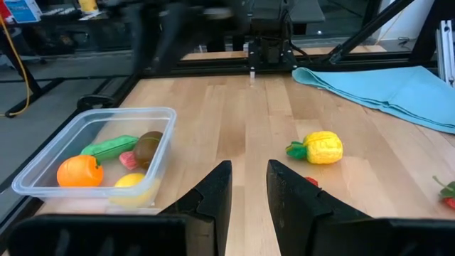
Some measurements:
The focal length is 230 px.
<question>what is distance of the yellow corn near (321, 146) to the camera</question>
<answer>Approx. 328 mm</answer>
<question>What's the left-right separation from the fingertips to the yellow corn near (321, 146)?</question>
<answer>Right: 121 mm</answer>
